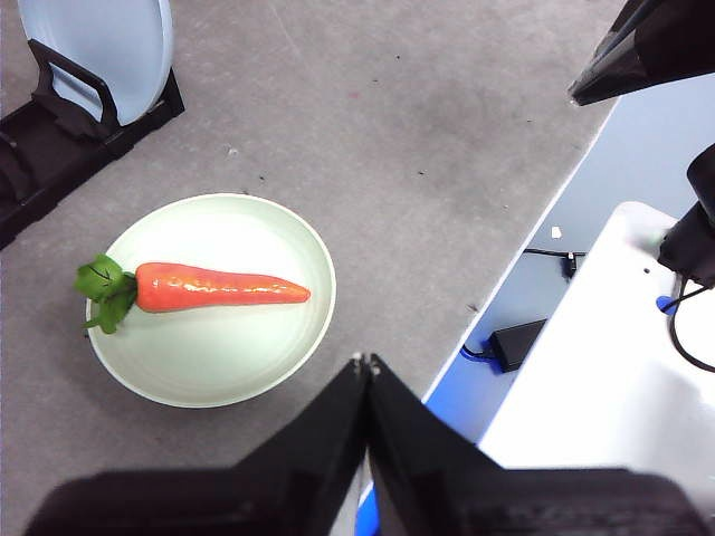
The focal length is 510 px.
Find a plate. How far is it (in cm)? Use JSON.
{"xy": [215, 356], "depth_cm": 41.7}
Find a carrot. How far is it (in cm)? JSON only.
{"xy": [162, 287], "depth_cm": 40.3}
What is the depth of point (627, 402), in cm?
40.7
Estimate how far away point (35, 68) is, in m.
0.58
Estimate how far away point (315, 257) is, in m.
0.45
